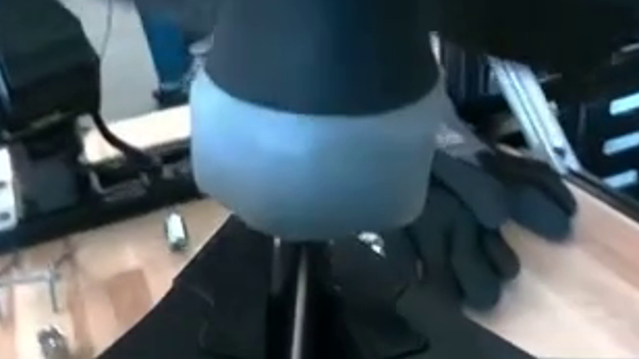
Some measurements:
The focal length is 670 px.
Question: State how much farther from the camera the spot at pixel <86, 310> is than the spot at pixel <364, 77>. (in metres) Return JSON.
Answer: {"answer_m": 0.358}

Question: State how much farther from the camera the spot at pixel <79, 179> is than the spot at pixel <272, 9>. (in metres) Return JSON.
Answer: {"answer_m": 0.427}

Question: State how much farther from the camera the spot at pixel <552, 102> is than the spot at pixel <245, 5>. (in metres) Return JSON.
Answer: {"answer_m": 0.570}

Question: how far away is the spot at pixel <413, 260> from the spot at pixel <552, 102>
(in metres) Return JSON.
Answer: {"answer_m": 0.274}

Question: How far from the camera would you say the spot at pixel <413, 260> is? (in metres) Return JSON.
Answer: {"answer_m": 0.440}

